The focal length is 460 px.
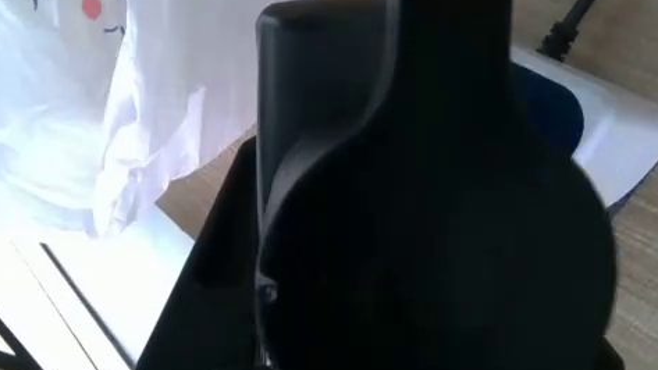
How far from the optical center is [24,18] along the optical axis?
24.3 centimetres

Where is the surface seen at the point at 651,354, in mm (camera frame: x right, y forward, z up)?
(120, 177, -63)

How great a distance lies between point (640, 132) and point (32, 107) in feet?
0.96

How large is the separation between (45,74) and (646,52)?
11.87 inches

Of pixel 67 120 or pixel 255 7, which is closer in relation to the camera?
pixel 255 7

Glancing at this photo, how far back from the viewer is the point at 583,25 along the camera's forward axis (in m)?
0.18

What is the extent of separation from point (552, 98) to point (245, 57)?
0.487ft

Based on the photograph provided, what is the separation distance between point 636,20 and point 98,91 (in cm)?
29.2

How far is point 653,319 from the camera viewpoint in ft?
0.58

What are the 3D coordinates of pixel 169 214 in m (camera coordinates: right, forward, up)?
(-0.120, 0.333, -0.022)

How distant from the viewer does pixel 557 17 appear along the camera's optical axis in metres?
0.18

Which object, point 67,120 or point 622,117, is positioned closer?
point 622,117

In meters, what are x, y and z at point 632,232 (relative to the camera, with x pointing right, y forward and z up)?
(0.113, 0.176, -0.018)

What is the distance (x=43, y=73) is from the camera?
0.26 m

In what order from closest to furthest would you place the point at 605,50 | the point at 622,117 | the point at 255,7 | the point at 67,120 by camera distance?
the point at 622,117, the point at 605,50, the point at 255,7, the point at 67,120

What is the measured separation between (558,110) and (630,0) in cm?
7.6

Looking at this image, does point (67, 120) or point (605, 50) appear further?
point (67, 120)

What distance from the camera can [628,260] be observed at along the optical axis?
7.00 inches

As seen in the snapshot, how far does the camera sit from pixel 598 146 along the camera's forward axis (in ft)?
0.40

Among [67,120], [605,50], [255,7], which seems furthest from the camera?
[67,120]

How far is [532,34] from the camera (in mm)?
186

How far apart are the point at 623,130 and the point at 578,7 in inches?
2.76

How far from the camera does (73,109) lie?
0.910ft
